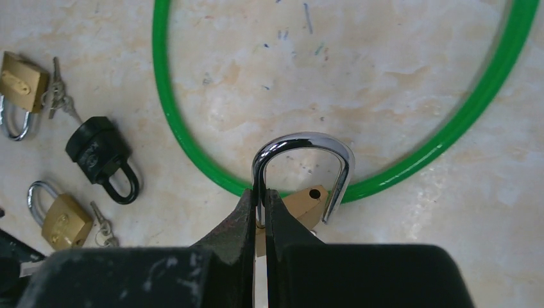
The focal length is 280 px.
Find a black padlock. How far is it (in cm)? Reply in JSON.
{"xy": [97, 147], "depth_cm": 26.9}
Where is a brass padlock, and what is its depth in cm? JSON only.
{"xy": [65, 224], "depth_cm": 31.3}
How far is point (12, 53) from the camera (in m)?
0.326
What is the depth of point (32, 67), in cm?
31.3
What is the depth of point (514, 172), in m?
0.179
